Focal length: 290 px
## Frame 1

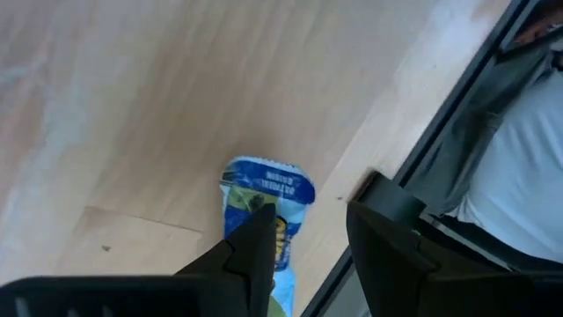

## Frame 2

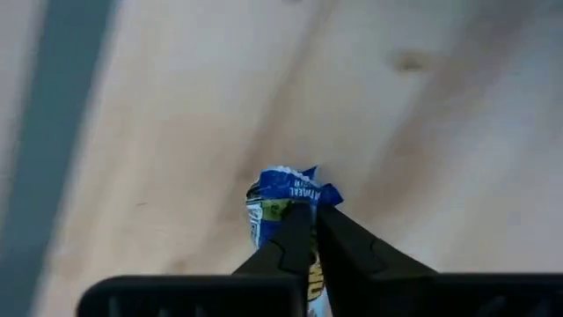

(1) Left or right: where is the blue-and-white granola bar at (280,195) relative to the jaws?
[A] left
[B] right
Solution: [A]
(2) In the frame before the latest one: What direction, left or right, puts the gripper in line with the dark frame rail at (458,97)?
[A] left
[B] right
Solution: [B]
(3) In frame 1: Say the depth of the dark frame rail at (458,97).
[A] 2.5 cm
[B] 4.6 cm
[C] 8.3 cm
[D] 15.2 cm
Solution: [D]
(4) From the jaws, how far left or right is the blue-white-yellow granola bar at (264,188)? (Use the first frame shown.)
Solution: Left by 1.7 cm.
